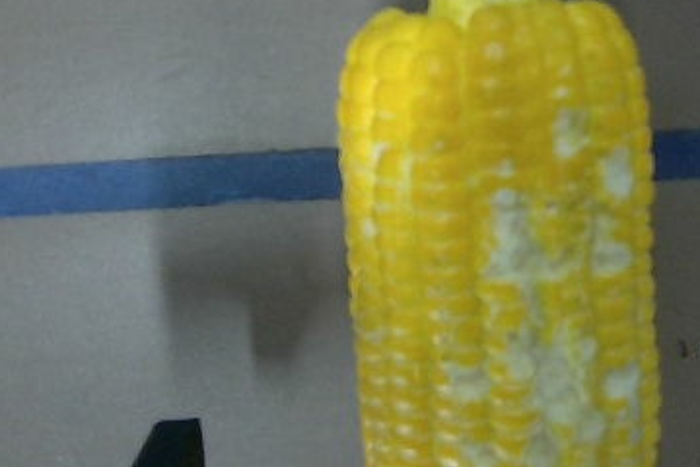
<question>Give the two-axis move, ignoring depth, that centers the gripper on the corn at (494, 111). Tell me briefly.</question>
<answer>Just 1 millimetre right and 61 millimetres up.</answer>
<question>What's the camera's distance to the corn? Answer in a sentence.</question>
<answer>It's roughly 131 millimetres from the lens.</answer>
